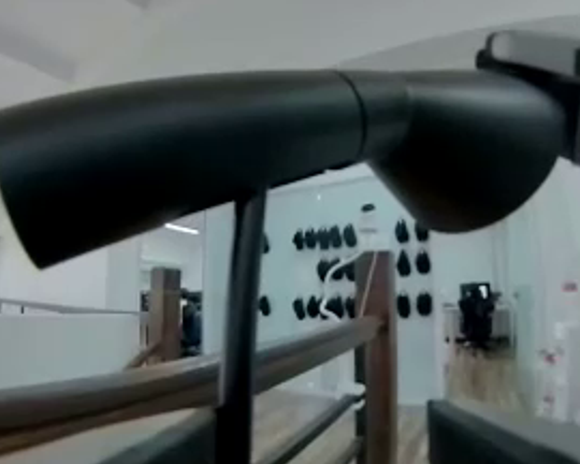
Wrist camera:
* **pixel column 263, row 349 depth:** 60 cm
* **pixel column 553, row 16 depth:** 110 cm
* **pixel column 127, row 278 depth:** 309 cm
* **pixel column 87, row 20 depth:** 295 cm
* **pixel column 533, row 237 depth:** 264 cm
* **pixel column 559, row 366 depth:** 187 cm
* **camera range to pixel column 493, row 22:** 125 cm
